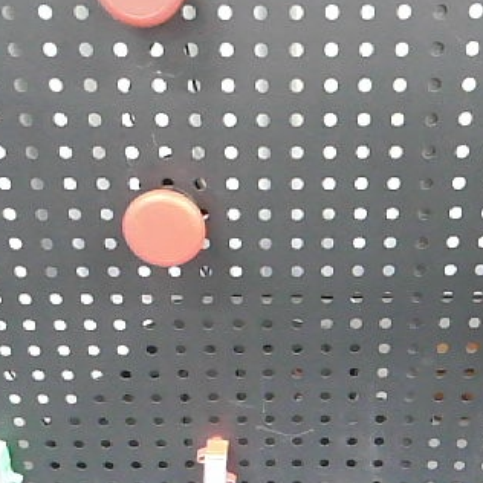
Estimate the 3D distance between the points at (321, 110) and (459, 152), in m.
0.069
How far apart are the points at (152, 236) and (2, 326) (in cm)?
11.3
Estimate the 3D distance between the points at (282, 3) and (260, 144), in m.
0.063
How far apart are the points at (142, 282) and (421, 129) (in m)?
0.160
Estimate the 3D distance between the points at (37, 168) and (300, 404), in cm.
18.8
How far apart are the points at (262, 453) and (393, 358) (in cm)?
9.8
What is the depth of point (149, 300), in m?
0.395
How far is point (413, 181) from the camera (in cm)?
36.5
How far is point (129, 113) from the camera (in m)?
0.350
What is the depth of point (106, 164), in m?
0.362
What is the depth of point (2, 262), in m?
0.387
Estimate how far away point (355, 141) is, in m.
0.358
